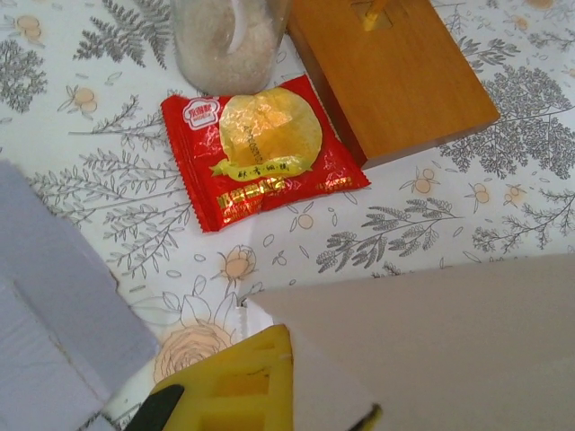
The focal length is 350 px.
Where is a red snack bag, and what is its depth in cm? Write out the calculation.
Location: (248, 161)
Opposite edges: (179, 167), (329, 123)
Size in pixels = √((329 − 179)² + (167 − 123)²) = 156 px
Physical size ≈ 9.5 cm
Distance = focal length × physical size ÷ size in pixels = 350 × 9.5 ÷ 156 = 21.3 cm
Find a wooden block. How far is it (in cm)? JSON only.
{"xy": [400, 92], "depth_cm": 23.8}
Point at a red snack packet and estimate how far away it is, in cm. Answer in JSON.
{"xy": [225, 199], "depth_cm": 18.9}
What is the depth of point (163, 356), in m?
0.172
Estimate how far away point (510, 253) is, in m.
0.239
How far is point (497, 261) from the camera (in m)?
0.234
